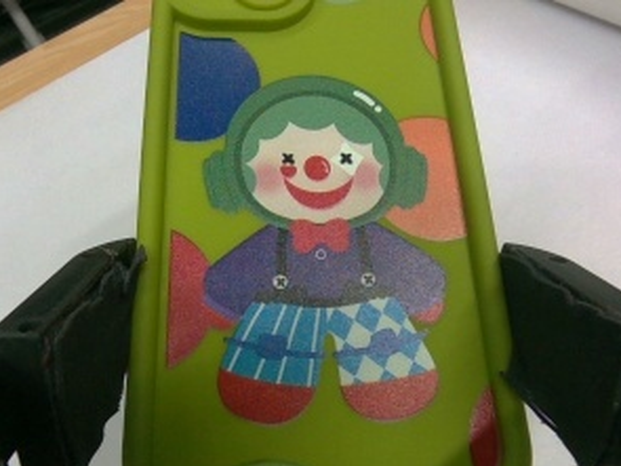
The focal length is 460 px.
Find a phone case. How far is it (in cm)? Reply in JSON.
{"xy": [321, 395], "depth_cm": 8.1}
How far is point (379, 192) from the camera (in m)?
0.092
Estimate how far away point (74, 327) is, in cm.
6.9
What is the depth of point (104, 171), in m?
0.266
